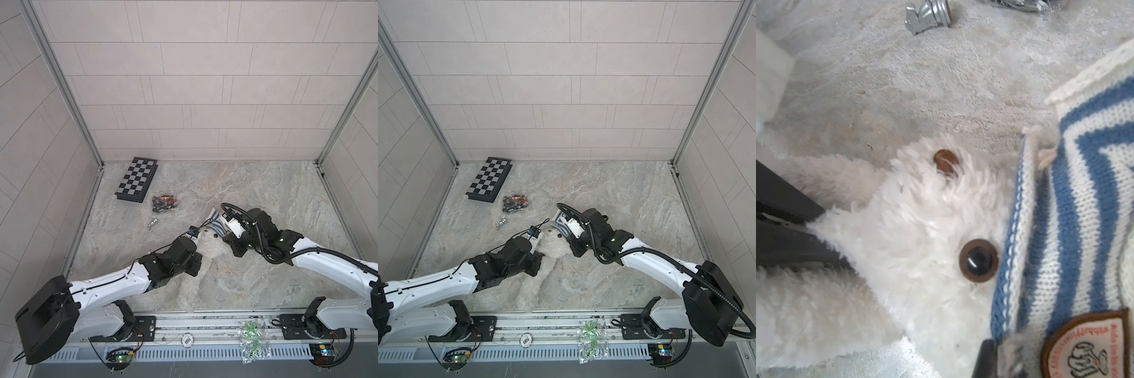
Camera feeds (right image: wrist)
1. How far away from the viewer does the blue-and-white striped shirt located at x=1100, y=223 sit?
Approximately 8.8 cm
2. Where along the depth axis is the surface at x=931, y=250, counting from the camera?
Approximately 11.1 cm
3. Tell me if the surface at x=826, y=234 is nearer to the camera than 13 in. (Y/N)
Y
